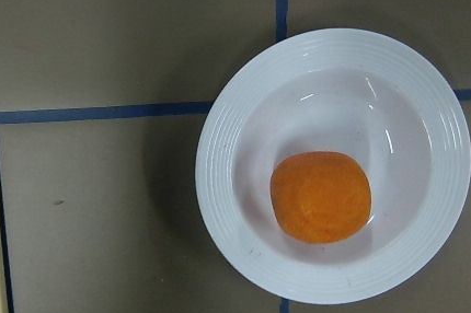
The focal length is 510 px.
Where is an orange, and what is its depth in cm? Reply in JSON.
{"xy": [321, 194], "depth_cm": 36.8}
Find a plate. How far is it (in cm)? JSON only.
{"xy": [351, 91], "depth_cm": 41.0}
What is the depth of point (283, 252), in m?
0.420
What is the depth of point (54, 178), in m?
0.419
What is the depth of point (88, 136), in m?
0.416
